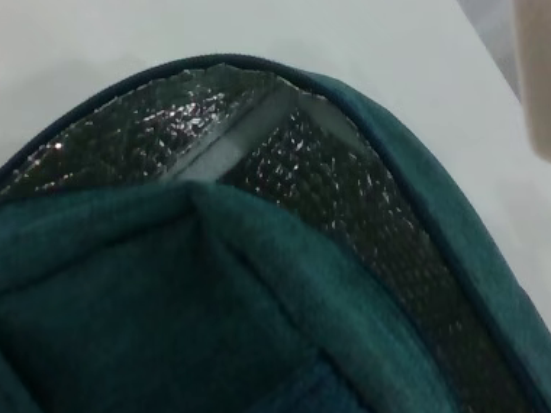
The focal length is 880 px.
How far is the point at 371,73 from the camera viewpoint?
654 mm

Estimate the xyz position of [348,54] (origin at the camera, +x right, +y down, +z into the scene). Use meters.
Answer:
(0.052, -0.109, 0.641)

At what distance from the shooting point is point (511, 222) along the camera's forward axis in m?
0.70

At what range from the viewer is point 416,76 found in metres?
0.70

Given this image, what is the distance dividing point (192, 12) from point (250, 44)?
4.7 cm

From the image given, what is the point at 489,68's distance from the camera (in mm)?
816

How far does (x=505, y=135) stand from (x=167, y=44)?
14.80 inches

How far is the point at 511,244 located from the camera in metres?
0.68

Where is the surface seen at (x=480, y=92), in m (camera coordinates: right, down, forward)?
(0.173, -0.097, 0.778)

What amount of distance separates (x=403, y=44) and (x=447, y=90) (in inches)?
2.11

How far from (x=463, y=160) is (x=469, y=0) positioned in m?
0.46

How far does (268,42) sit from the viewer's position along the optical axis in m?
0.57

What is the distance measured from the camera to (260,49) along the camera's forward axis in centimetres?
55.9

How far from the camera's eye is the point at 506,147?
761mm

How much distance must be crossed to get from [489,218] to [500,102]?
0.16 m

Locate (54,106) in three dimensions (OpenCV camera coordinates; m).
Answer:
(-0.102, -0.047, 0.404)

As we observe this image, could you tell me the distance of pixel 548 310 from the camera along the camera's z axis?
26.40 inches
